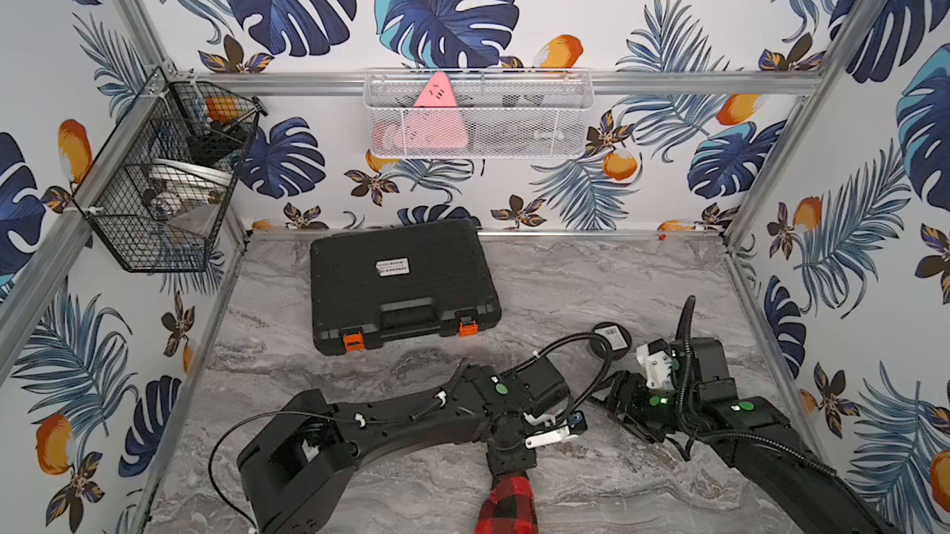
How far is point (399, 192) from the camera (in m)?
1.197
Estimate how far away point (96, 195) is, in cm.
73.7
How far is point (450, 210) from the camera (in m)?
1.238
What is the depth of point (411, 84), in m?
0.928
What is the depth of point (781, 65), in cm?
95.0
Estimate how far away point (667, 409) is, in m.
0.714
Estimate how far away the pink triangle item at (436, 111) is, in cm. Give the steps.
Opposite edges: (436, 73), (436, 149)
True size ≈ 13.1 cm
Apparent size = 149 - 73 = 76 px
Focal length ≈ 520 px
Distance from the camera = focal length * true size / apparent size = 520 * 13.1 / 76 = 89.6 cm
